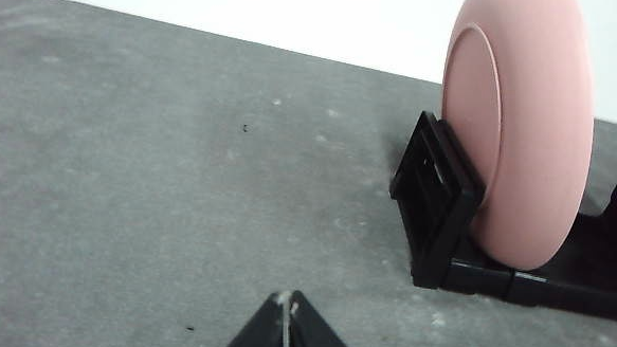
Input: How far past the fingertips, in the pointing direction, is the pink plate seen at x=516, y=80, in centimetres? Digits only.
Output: 14.9
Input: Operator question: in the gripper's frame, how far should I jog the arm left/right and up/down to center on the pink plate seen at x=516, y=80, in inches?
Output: right: 4.7, up: 1.5
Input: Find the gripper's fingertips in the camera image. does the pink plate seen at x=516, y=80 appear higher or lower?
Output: higher
